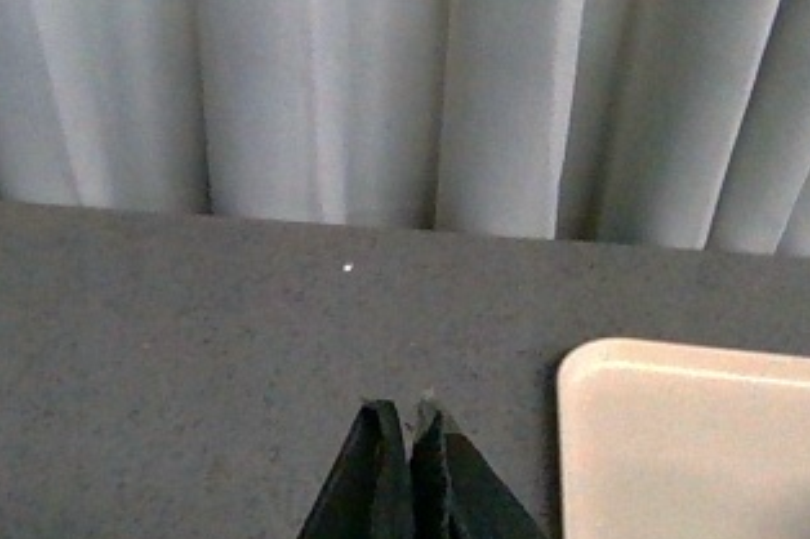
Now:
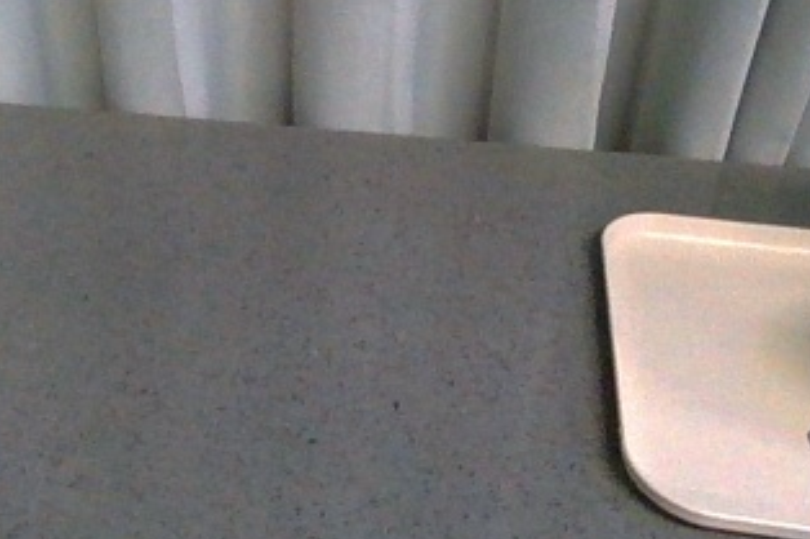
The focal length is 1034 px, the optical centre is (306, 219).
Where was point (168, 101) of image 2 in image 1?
[60, 189]
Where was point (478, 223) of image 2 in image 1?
[414, 348]
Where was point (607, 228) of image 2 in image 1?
[566, 358]
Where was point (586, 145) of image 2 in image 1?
[545, 234]
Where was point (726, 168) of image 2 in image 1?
[708, 260]
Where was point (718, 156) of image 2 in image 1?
[698, 244]
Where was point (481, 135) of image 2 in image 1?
[425, 222]
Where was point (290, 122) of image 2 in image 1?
[205, 210]
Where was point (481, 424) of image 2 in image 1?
out of view
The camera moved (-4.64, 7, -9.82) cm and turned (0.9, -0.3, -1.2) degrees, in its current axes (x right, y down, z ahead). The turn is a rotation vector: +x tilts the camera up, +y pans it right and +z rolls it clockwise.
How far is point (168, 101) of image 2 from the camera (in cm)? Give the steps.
Match in image 1: (60, 189)
Lens distortion: small
Corrected for the turn = (60, 189) rotated by (-0.9, 0.3, 1.2) degrees = (66, 200)
Disparity in x = 66 − 168 = -102 px
Pixels from centre = 66 − 306 = -240 px
Depth = (focal length × move right − pixels from centre × move ahead) / disparity = (1034 × (-4.64) − (-240) × (-9.82)) / (-102) = (-4797.76 − 2356.8) / (-102) = -7154.56 / (-102) = 70.1 cm
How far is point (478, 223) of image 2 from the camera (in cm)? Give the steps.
Match in image 1: (414, 348)
Lens distortion: small
Corrected for the turn = (414, 348) rotated by (-0.9, 0.3, 1.2) degrees = (417, 367)
Disparity in y = 367 − 223 = 144 px
Pixels from centre = 367 − 219 = 148 px
Depth = (focal length × move down − pixels from centre × move ahead) / disparity = (1034 × 7 − 148 × (-9.82)) / 144 = (7238 − (-1453.36)) / 144 = 8691.36 / 144 = 60.4 cm
